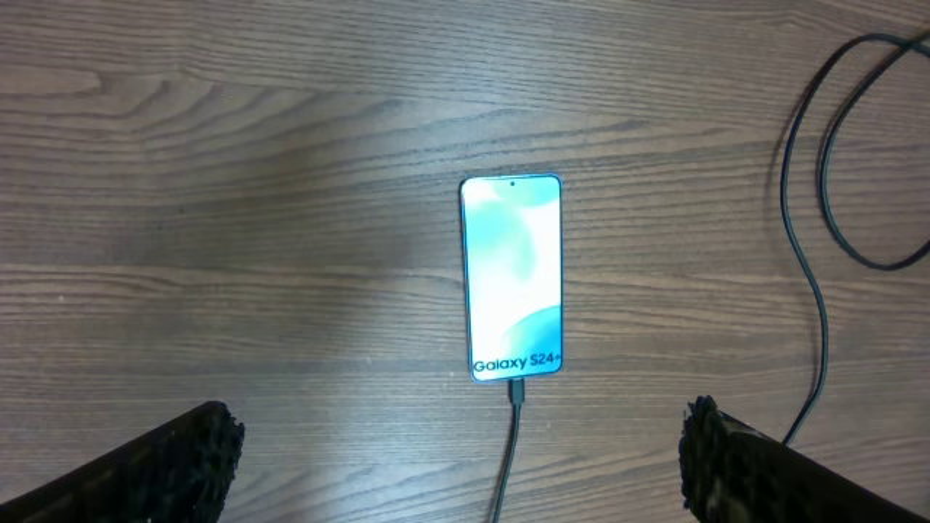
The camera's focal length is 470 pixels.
the phone at column 515, row 284 offset from the fingertips along pointing direction (cm): 24.4
the phone at column 515, row 284 sideways distance from gripper (cm): right: 3.7
